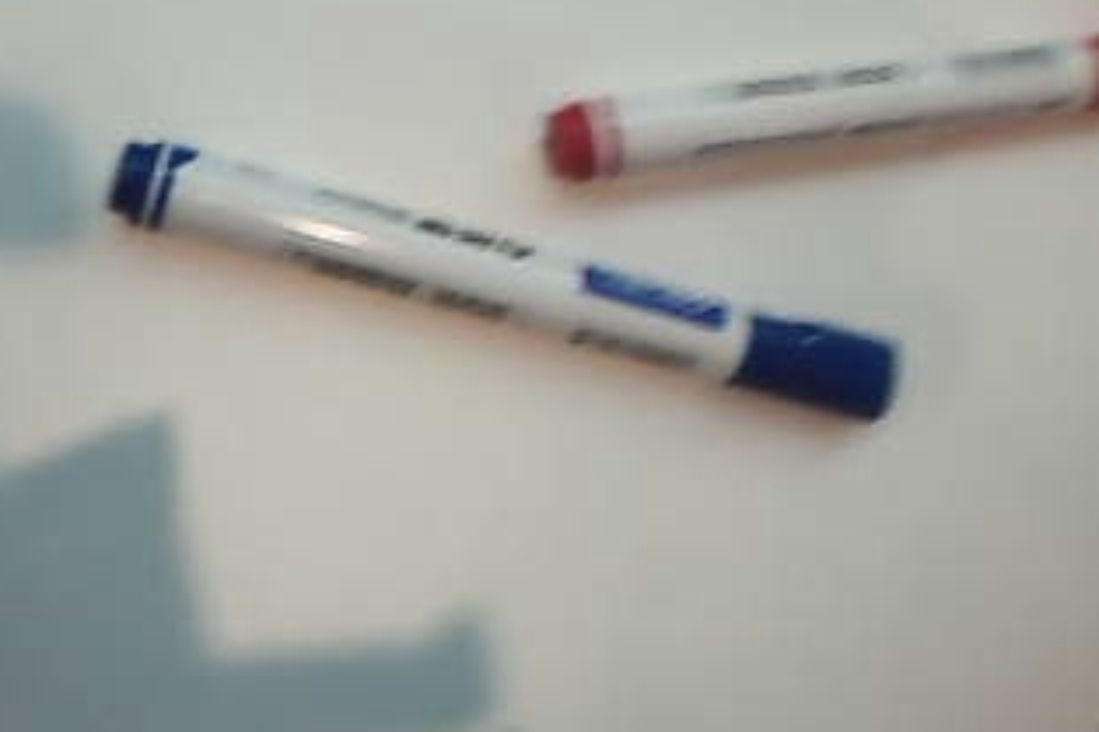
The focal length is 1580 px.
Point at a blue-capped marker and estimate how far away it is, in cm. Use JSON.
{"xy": [393, 250], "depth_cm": 27.0}
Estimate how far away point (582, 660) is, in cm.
28.5
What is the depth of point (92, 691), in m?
0.261
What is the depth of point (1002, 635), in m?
0.310
